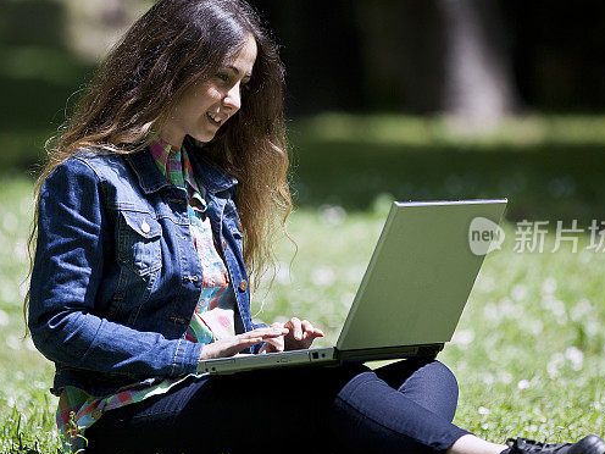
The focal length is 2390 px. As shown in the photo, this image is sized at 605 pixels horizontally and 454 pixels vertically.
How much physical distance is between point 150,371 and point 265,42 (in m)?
1.34

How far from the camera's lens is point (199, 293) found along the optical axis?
300 inches

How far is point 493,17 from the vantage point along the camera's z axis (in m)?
29.8

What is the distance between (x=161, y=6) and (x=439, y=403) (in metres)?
1.55

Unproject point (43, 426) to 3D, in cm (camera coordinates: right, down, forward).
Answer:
(-99, 76, 912)

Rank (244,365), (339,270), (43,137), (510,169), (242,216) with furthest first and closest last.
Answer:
(43,137) > (510,169) > (339,270) > (242,216) > (244,365)

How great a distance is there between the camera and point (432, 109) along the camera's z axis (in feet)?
100

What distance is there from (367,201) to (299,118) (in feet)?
41.8

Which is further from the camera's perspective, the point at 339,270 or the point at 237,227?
the point at 339,270

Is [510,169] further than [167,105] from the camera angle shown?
Yes

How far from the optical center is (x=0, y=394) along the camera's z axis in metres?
10.2

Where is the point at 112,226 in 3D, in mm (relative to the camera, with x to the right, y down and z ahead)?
(-587, -2, 7392)

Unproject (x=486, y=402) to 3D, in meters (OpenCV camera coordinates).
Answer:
(0.79, 0.75, 10.26)

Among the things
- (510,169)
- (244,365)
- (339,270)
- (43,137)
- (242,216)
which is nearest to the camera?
(244,365)

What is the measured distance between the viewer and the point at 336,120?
32085 millimetres

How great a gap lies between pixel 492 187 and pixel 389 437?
1379cm

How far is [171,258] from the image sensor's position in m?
7.50

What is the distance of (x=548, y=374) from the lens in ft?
37.6

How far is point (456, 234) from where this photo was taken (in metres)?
7.23

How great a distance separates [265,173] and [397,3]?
2172 cm

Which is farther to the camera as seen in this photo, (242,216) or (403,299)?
(242,216)

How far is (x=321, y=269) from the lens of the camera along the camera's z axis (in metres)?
15.4

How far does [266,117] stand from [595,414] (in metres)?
2.25
